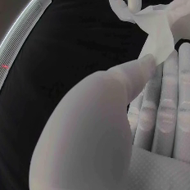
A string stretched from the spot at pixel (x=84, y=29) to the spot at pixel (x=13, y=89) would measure 77.9 centimeters.
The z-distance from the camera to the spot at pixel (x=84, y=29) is 86.2 centimeters.
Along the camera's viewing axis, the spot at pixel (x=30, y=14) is 107.1 centimeters out.
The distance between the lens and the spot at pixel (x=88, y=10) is 94.3 centimeters.
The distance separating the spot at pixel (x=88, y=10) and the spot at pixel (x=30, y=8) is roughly 72.2 centimeters.
